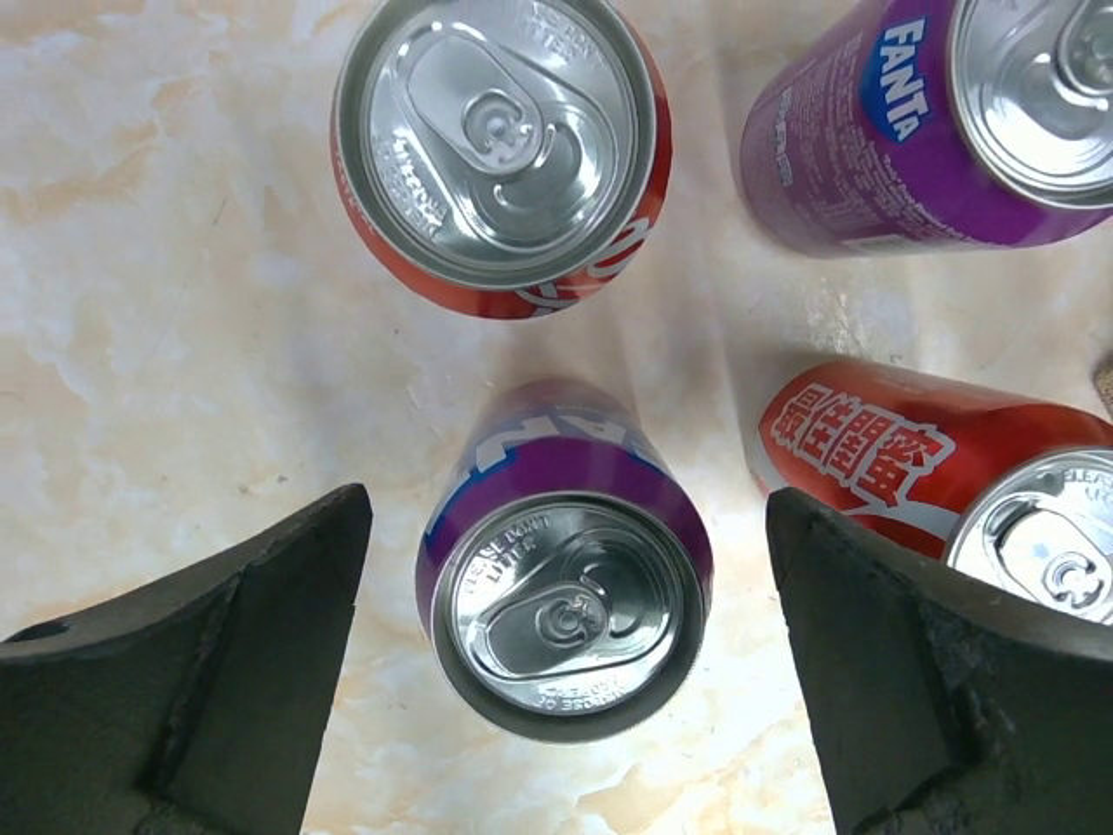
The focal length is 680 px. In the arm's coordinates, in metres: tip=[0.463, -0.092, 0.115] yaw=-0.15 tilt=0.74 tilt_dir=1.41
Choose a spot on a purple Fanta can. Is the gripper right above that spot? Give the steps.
Purple Fanta can: at (566, 555)
Where the gripper would land: (569, 505)
Error right in the picture ≈ 0.000 m
Error up in the picture ≈ -0.005 m
Picture right, in the arm's axes = (cos(yaw), sin(yaw)) = (cos(-0.15), sin(-0.15)) = (0.989, -0.149)
Picture up, in the arm's axes = (-sin(yaw), cos(yaw)) = (0.149, 0.989)
Move = error right × picture right + error up × picture up = 0.000 × (0.989, -0.149) + (-0.005) × (0.149, 0.989) = (-0.001, -0.005) m
Target = tip + move = (0.463, -0.092) + (-0.001, -0.005) = (0.462, -0.097) m
Length of the move = √((-0.001)² + (-0.005)²) = 0.005 m
Lined up (within 0.02 m)? 0.005 < 0.02, so yes
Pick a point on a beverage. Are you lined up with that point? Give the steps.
Beverage: at (505, 129)
Where the gripper would land: (569, 505)
Error right in the picture ≈ -0.011 m
Error up in the picture ≈ 0.071 m
Picture right, in the arm's axes = (cos(yaw), sin(yaw)) = (cos(-0.15), sin(-0.15)) = (0.989, -0.149)
Picture up, in the arm's axes = (-sin(yaw), cos(yaw)) = (0.149, 0.989)
Move = error right × picture right + error up × picture up = -0.011 × (0.989, -0.149) + 0.071 × (0.149, 0.989) = (0.000, 0.072) m
Target = tip + move = (0.463, -0.092) + (0.000, 0.072) = (0.463, -0.020) m
Length of the move = √(0.000² + 0.072²) = 0.072 m
Lined up (within 0.02 m)? 0.072 ≥ 0.02, so no
